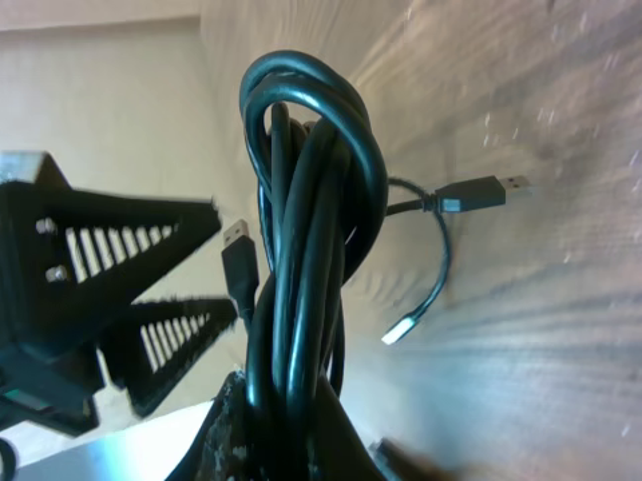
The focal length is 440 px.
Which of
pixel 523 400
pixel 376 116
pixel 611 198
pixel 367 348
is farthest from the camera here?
pixel 367 348

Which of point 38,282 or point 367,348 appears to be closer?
point 38,282

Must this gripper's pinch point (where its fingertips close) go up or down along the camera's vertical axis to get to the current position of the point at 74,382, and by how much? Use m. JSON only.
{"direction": "down", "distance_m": 0.018}

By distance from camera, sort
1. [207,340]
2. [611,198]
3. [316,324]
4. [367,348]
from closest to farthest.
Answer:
[316,324], [611,198], [207,340], [367,348]

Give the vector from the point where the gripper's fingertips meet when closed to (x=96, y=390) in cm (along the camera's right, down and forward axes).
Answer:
(-8.9, 3.0, 8.4)

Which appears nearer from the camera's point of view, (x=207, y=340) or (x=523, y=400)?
(x=207, y=340)

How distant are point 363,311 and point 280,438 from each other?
1.323 ft

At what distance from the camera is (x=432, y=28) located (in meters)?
0.253

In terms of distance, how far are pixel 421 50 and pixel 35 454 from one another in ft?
3.002

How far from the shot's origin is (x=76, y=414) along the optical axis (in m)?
0.189

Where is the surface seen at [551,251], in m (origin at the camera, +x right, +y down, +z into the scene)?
(0.113, 0.006, 0.220)

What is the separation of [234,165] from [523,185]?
2.440 ft

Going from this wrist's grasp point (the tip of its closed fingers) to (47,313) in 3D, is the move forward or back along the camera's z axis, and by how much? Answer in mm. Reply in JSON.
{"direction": "forward", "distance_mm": 33}

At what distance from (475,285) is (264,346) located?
0.228 meters

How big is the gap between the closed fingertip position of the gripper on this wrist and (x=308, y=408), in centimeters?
2.1

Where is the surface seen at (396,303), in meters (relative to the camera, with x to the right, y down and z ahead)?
(0.066, 0.056, 0.391)

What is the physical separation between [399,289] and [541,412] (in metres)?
0.146

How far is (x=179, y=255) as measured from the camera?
0.526 ft

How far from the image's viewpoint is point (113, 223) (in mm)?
161

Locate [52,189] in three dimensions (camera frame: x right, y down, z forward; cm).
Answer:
(-9.9, -1.9, 15.4)

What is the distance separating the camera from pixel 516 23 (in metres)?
0.202

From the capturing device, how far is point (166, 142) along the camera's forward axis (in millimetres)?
876

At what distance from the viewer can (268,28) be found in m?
0.507

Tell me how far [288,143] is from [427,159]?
0.212 metres

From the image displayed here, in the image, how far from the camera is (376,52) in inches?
12.30

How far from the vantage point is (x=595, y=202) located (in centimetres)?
19.1

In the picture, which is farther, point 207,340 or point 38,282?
point 207,340
